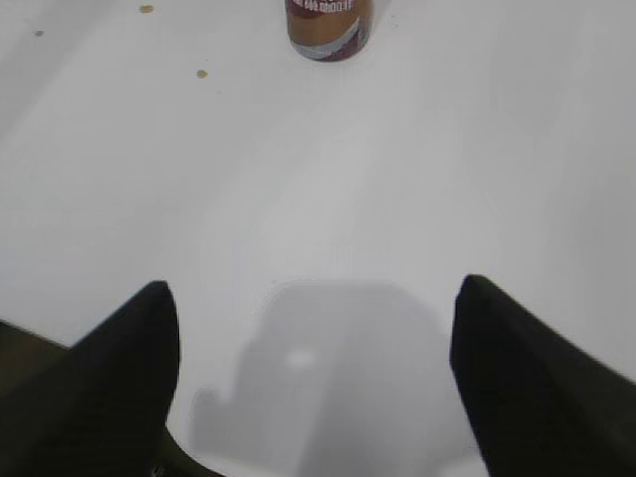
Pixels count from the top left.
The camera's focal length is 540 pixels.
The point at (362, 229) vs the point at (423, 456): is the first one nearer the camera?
No.

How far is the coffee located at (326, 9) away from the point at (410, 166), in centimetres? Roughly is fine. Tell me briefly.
~12 cm

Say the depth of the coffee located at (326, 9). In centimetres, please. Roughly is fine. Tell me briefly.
Approximately 36 cm.

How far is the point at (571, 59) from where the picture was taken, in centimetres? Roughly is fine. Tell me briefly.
I'd say 40 cm.

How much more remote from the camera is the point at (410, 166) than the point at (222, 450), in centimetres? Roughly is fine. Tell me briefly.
8 cm, approximately.

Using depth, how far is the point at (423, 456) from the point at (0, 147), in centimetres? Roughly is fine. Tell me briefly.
They're about 32 cm apart.

